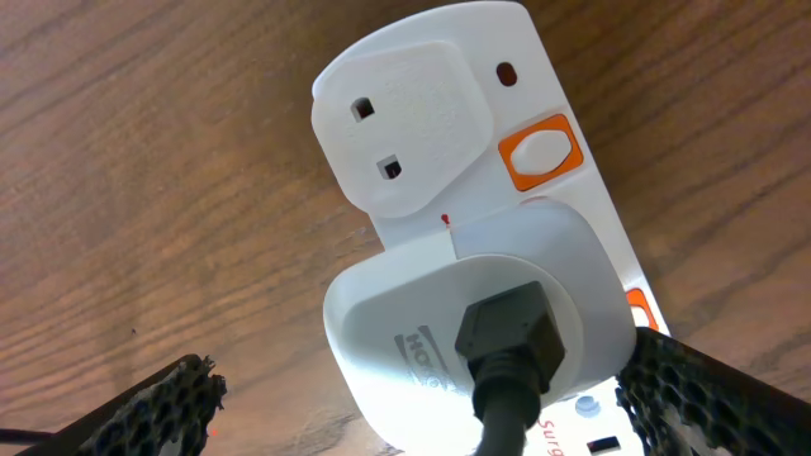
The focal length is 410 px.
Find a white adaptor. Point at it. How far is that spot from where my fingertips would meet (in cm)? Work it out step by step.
Where the fingertips would meet: at (400, 376), depth: about 9.5 cm
White adaptor: at (449, 133), depth: about 11.3 cm
Ahead = object depth - fingertip depth = 11.3 - 9.5 = 1.8 cm
Right of the fingertips: about 1.3 cm
Down from the fingertips: about -6.0 cm
Total distance = sqrt(ahead^2 + right^2 + down^2) = sqrt(1.8^2 + 1.3^2 + (-6.0)^2) = 6.4 cm
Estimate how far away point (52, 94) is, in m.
0.172
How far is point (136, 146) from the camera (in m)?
0.167
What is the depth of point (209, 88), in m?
0.156
